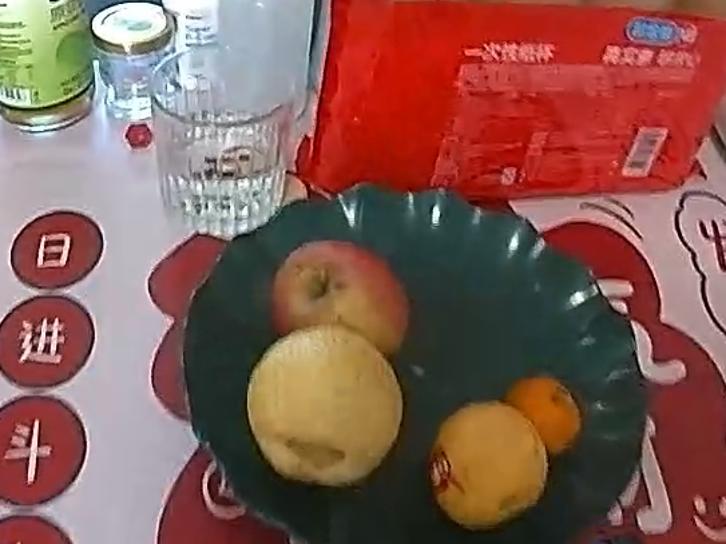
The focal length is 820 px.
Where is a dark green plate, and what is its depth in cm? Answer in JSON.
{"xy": [598, 305], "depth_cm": 42.9}
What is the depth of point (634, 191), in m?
0.526
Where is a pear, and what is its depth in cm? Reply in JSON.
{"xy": [328, 406], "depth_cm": 32.8}
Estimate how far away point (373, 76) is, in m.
0.419
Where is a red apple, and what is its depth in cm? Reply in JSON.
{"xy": [338, 288], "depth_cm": 37.8}
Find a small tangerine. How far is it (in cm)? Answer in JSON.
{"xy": [542, 412], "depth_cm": 37.0}
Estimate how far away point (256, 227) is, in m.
0.452
